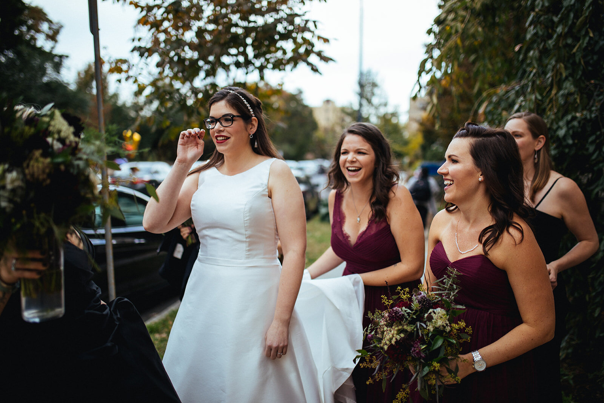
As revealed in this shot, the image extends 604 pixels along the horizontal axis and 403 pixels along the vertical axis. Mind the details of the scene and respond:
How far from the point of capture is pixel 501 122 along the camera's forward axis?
165 inches

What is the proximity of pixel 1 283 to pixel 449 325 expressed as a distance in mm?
1663

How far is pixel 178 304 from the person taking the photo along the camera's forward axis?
5.73m

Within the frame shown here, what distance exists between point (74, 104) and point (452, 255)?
76.2 ft

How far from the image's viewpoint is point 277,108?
17.0ft

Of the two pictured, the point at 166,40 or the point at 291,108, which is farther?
the point at 291,108

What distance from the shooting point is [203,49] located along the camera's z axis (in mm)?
3756

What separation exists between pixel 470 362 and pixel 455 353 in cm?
24

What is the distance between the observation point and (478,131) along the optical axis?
1.97 metres

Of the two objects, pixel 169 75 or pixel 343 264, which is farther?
pixel 343 264

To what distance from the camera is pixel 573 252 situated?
265cm

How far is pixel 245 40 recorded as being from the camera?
388 centimetres

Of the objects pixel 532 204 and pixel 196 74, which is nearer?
pixel 532 204

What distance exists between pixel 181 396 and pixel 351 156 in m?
1.90

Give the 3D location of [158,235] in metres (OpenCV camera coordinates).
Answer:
(-1.93, 0.46, 5.20)

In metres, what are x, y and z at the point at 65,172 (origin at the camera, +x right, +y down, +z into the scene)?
(-0.76, -0.09, 1.24)

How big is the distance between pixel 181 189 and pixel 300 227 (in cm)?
83

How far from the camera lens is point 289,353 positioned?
2.21 metres

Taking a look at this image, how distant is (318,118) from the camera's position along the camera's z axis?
69000 mm

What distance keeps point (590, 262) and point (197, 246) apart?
3282mm

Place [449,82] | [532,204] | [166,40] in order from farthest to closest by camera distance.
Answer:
[449,82] → [166,40] → [532,204]

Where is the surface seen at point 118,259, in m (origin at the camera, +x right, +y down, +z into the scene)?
(-2.27, 0.72, 4.77)

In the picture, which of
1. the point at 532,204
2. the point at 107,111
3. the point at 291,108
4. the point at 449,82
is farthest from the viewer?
the point at 291,108
